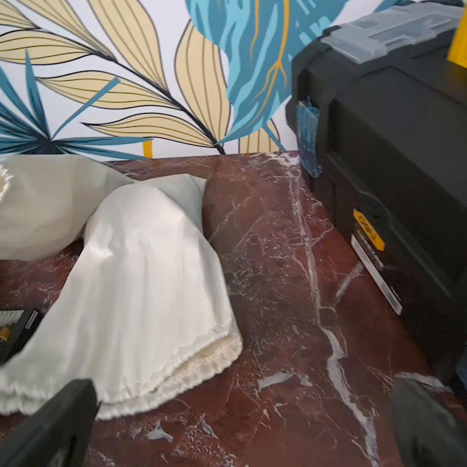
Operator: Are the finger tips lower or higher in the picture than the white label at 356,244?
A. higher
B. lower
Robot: B. lower
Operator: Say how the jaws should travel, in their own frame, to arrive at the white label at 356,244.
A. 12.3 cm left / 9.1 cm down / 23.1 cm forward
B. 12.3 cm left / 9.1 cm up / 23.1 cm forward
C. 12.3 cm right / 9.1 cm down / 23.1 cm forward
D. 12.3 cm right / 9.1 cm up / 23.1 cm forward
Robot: C. 12.3 cm right / 9.1 cm down / 23.1 cm forward
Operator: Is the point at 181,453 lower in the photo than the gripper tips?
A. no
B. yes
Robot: B. yes
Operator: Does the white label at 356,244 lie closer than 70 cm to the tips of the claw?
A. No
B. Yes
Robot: B. Yes
